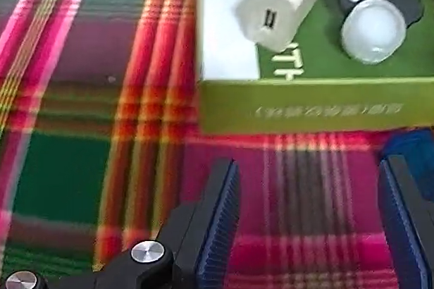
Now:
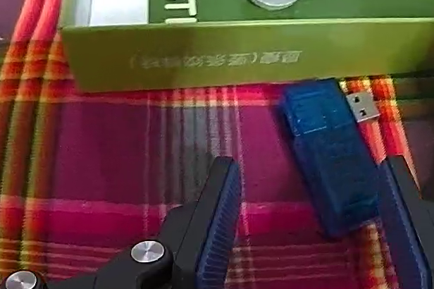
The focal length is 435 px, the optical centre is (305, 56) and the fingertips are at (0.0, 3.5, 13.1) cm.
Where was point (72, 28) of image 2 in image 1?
[207, 79]
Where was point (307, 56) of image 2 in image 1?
[407, 109]
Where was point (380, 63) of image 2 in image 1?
out of view
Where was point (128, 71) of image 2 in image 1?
[254, 119]
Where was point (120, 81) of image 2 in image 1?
[243, 127]
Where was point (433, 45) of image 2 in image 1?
out of view
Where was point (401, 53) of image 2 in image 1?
out of view
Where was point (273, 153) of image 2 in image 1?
[374, 190]
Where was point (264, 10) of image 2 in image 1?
[362, 65]
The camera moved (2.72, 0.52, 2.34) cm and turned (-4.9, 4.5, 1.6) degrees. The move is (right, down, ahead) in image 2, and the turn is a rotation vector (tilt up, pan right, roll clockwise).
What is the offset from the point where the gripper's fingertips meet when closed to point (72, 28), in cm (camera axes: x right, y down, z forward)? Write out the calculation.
Same point in image 1: (207, 79)
Lens distortion: too large to triangulate
Estimated depth ≈ 11.6 cm
Right of the camera ≈ -6.9 cm
Down from the camera ≈ -0.8 cm
From the fingertips = (right, down, depth) - fingertips = (-6.9, -0.8, 11.6) - (0.0, 3.5, 13.1) = (-6.9, -4.3, -1.5) cm
Is that point where the fingertips would close? no
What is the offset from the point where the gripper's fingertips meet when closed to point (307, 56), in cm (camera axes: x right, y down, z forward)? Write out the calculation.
Same point in image 1: (407, 109)
Lens distortion: small
Corrected for the turn = (407, 109) rotated by (4.9, -4.5, -1.6) degrees = (372, 69)
Parallax in x = 372 - 307 = 65 px
Pixels from centre = 372 - 305 = 67 px
Depth = (focal length · move right - pixels from centre · move ahead) / parallax = (435 · 2.72 - 67 · 2.34) / 65 = (1183.2 - 156.78) / 65 = 1026.42 / 65 = 15.8 cm
Right of the camera = (x - centre x) · depth / focal length = (307 - 305) · 15.8 / 435 = 0.1 cm
Down from the camera = (y - centre y) · depth / focal length = (56 - 56) · 15.8 / 435 = 0.0 cm
From the fingertips = (right, down, depth) - fingertips = (0.1, 0.0, 15.8) - (0.0, 3.5, 13.1) = (0.1, -3.5, 2.7) cm
Is that point where the fingertips would close? no
